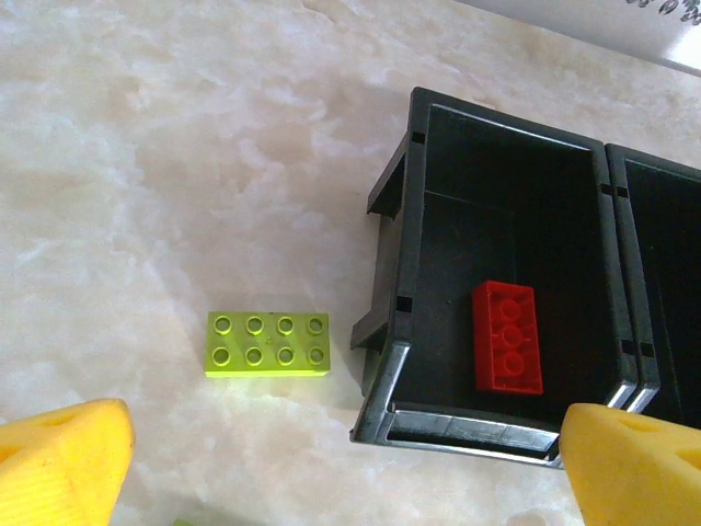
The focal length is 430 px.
Do you know how far the fingertips are from the red brick near <507, 336>?
A: 18.9 cm
B: 33.2 cm
C: 58.5 cm
Answer:
A: 18.9 cm
Distance the end effector must still advance to draw level with the lime brick near <268, 343>?
A: 11.3 cm
B: 5.5 cm
C: 2.7 cm
Answer:
A: 11.3 cm
Estimate the left/right move needed to align the gripper with the lime brick near <268, 343>.
A: left: 4.0 cm
B: right: 4.0 cm
Answer:
A: left: 4.0 cm
